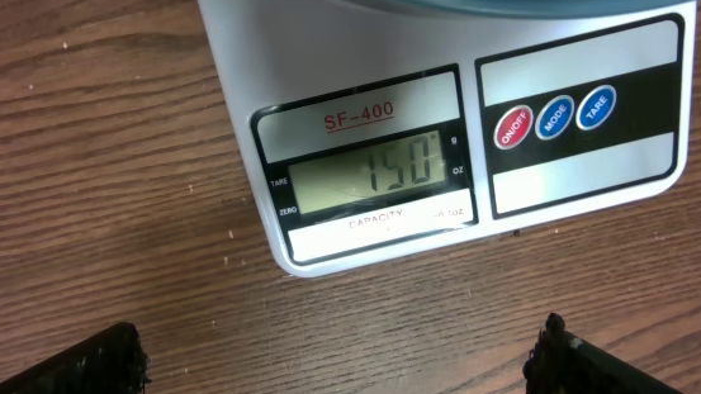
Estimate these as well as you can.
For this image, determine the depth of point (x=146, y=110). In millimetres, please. ~149 millimetres
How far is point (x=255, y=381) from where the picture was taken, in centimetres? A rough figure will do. ~17 centimetres
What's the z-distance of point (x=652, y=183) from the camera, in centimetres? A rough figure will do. ~15 centimetres
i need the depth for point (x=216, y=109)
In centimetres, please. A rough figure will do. ~15 centimetres
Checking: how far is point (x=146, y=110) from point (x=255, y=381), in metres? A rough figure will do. ~0.12 metres
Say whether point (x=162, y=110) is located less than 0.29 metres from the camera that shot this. Yep
